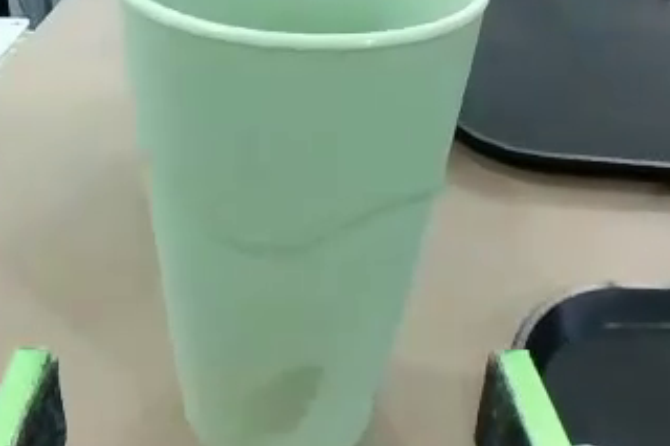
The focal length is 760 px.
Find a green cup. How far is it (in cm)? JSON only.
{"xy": [300, 49], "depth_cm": 13.7}
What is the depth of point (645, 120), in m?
0.431
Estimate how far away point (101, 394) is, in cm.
25.8
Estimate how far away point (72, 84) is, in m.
0.453
